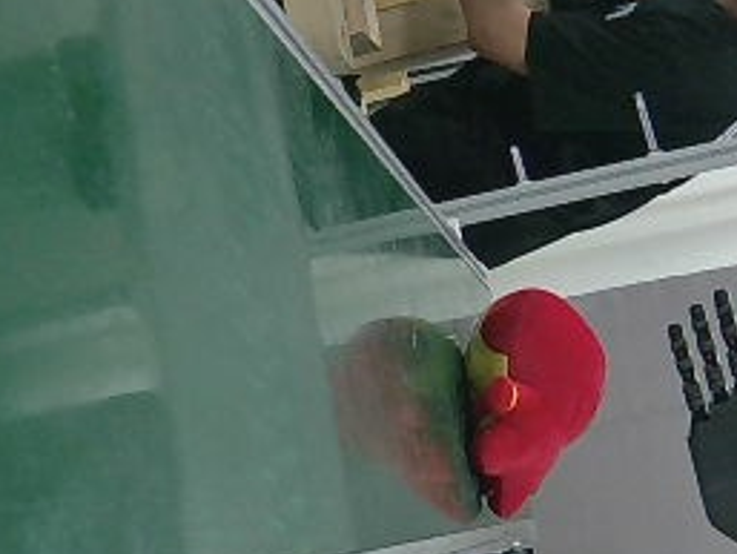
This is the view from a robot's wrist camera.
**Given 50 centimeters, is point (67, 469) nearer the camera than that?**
Yes

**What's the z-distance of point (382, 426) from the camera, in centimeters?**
The camera is 73.0 centimeters from point (382, 426).

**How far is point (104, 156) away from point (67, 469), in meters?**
Estimated: 0.107 meters.

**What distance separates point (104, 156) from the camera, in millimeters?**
Estimated at 374 millimeters.

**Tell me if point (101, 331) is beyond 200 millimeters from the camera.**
Yes

